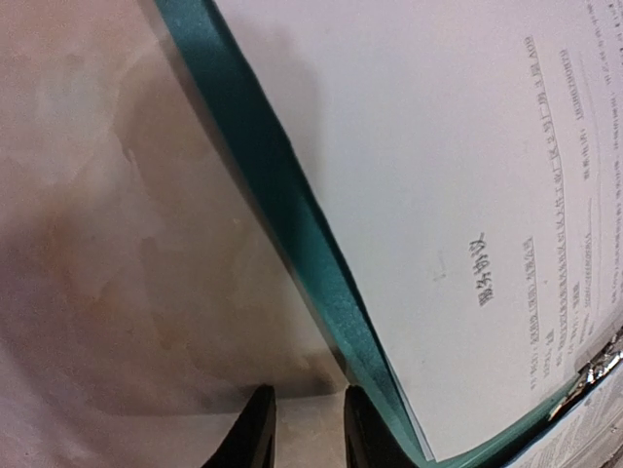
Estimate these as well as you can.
**dist the folder at x=291, y=224 to the point at x=506, y=120, in cm?**
6.5

**dist the point at x=73, y=444 to the point at x=183, y=446, in cm?**
4.7

**dist the point at x=405, y=39 to the point at x=451, y=380, in cm?**
10.7

**dist the point at x=312, y=422 to the point at x=216, y=185, in cm?**
8.5

**How far into the scene is the point at x=506, y=120, counting from the camera, in cm?**
7.6

**The point at x=451, y=380 vs the folder at x=291, y=224: is the first one nearer the camera? Yes or no?**
no

**Depth to the point at x=312, y=422, please. Use cm.**
10.1

**Estimate the camera's range to the point at x=183, y=446. Use cm.**
9.5

